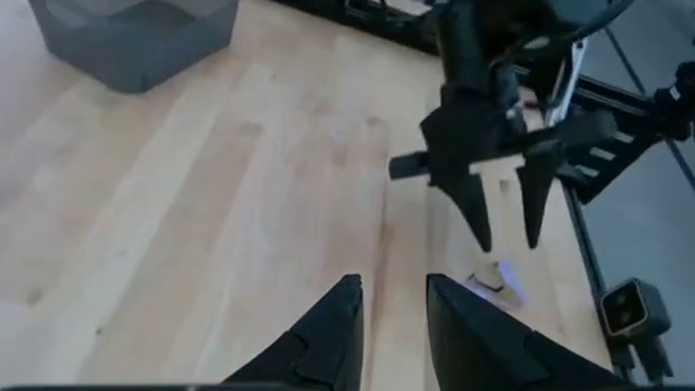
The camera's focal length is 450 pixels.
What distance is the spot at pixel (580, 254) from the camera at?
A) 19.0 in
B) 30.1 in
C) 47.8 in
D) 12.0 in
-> A)
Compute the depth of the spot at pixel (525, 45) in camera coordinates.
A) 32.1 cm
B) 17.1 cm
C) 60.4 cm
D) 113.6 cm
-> A)
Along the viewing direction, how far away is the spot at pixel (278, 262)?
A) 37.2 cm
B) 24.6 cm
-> A)
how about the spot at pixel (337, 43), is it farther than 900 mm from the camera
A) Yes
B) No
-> B)
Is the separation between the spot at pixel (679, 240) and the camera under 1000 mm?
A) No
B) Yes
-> A)
